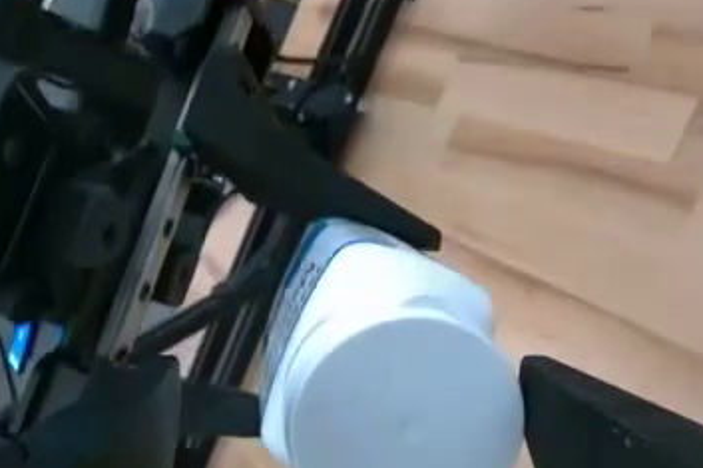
From the wrist cam's point of view, where is the white bottle relative to the gripper's aim, horizontally and vertically?
=> 0.5 cm to the right and 0.2 cm down
how far away is the white bottle from the camera in this shot
=> 10.8 cm
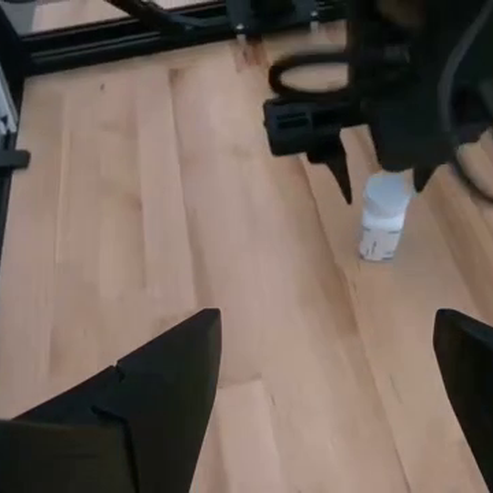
how far away is the white bottle located at column 390, row 191 from the camera in this shot
=> 37.5 cm
